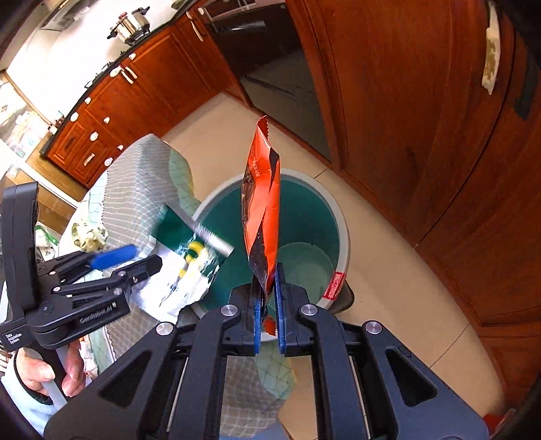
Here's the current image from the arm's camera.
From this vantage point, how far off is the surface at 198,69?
104.4 cm
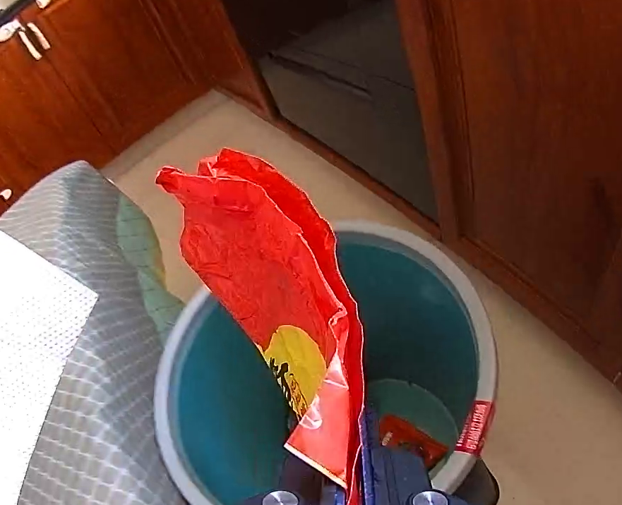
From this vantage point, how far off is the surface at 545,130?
36.1 cm
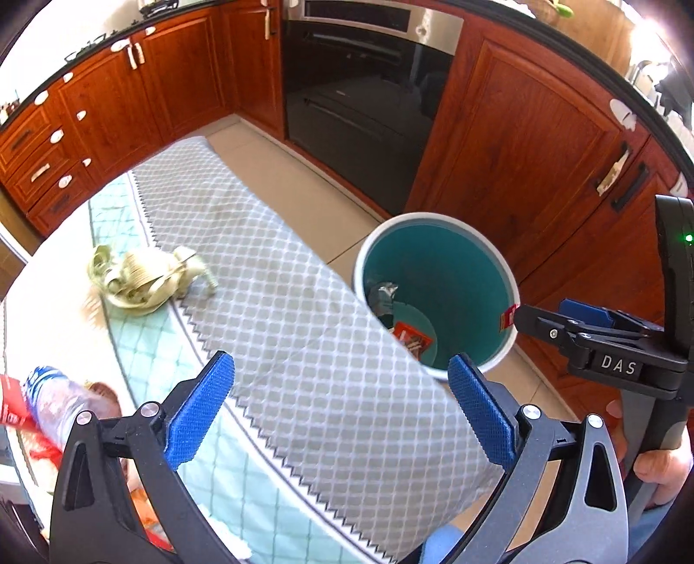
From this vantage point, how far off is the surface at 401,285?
50.9 cm
